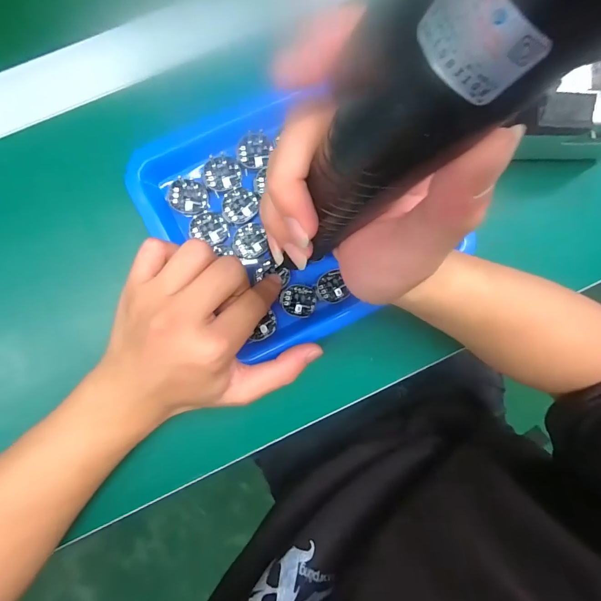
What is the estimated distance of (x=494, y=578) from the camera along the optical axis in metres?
0.204

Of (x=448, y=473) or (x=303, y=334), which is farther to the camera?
(x=448, y=473)

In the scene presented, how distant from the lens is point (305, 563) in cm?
26.1

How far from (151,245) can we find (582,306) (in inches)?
11.94

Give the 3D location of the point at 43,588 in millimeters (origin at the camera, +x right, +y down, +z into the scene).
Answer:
(-665, 742, 940)

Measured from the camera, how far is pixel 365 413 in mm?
467

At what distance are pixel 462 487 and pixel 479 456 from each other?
6.8 centimetres

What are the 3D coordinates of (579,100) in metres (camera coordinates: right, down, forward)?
(0.171, -0.123, 0.224)

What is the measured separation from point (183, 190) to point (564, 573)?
0.328 m

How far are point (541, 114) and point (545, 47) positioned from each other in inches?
7.92

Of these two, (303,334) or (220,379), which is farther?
(303,334)

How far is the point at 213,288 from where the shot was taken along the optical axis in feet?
0.673

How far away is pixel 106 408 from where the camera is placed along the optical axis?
0.238 metres

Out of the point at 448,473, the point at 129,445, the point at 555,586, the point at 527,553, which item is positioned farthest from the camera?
the point at 448,473

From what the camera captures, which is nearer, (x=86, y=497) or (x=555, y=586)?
(x=555, y=586)

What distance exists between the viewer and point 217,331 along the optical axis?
0.207 m

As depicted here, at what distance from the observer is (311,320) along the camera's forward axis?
0.283 m

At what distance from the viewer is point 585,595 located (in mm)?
180

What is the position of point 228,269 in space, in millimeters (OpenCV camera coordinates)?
(-42, -18, 213)

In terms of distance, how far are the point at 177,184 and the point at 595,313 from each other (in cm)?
32.2

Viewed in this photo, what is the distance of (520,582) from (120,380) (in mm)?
256

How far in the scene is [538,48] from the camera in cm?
6.4

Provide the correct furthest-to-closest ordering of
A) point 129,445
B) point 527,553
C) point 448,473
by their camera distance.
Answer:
point 448,473 → point 129,445 → point 527,553
